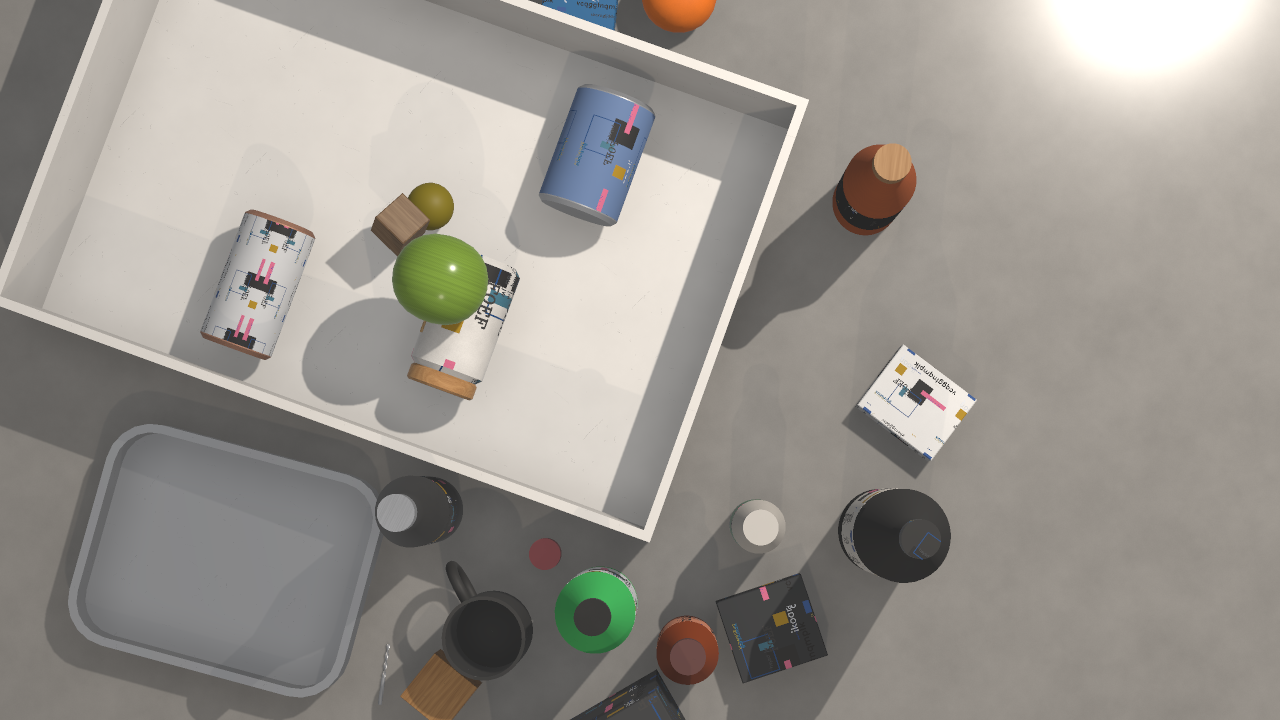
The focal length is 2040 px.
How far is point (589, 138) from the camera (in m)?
1.79
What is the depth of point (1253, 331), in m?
1.84
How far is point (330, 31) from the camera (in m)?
1.87
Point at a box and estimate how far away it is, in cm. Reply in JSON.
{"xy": [771, 628], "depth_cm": 180.3}
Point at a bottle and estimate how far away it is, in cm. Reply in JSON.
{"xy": [596, 610], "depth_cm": 164.4}
